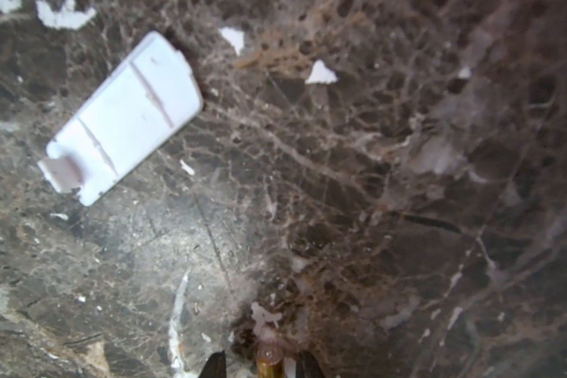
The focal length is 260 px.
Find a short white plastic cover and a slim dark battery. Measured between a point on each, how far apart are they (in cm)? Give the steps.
Short white plastic cover: at (145, 101), depth ≈ 8.6 cm
Slim dark battery: at (271, 371), depth ≈ 9.8 cm
Offset across the image ≈ 9.9 cm
Depth offset = 9.8 - 8.6 = 1.2 cm
Distance = √(offset across the image² + depth offset²) = √(9.9² + 1.2²) = 10.0 cm
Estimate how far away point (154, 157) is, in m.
0.09
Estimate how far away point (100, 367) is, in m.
0.12
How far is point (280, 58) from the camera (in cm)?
7.9
